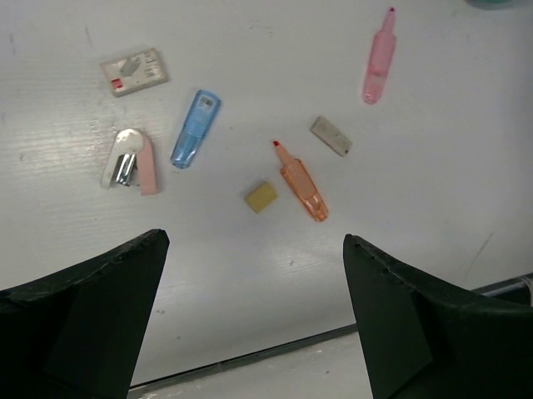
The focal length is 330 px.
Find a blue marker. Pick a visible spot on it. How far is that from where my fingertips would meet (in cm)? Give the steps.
Where the fingertips would meet: pixel (253, 239), depth ~ 14.9 cm
Blue marker: pixel (202, 112), depth ~ 33.9 cm
Forward = object depth - fingertip depth = 33.9 - 14.9 = 19.0 cm
Right of the fingertips ~ -6.0 cm
Down from the fingertips ~ -11.0 cm
Straight-line distance = sqrt(forward**2 + right**2 + down**2) = sqrt(19.0**2 + (-6.0)**2 + (-11.0)**2) = 22.8 cm
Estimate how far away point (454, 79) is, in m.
0.436
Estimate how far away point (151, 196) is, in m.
0.351
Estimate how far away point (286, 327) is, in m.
0.424
